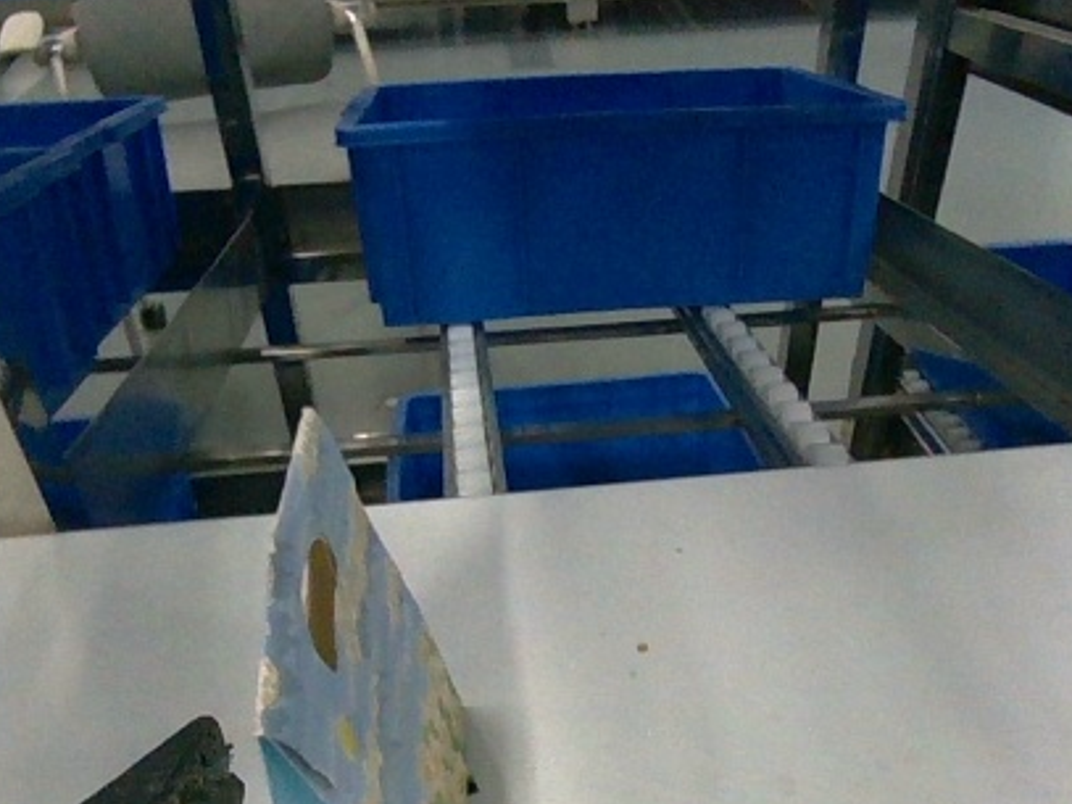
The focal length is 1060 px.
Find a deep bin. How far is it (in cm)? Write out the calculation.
Pixel: (733, 191)
Opposite edges: (358, 207), (876, 178)
Size in pixels = √((876 − 358)² + (207 − 178)²) = 519 px
True size ≈ 43.5 cm
Distance = focal length × true size ÷ size in pixels = 1060 × 43.5 ÷ 519 = 88.8 cm
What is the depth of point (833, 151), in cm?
87.6
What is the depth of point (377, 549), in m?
0.349
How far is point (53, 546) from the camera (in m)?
0.508
